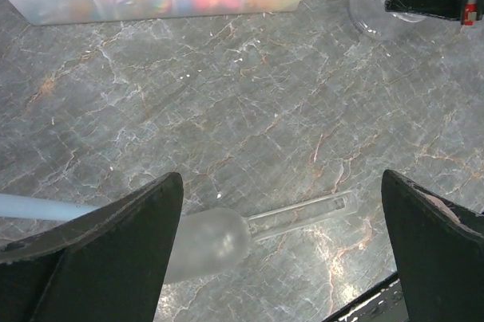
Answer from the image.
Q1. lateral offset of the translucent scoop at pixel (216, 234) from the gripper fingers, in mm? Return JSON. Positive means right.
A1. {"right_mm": -61}

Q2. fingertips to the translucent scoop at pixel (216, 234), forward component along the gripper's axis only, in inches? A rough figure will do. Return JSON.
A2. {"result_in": 2}

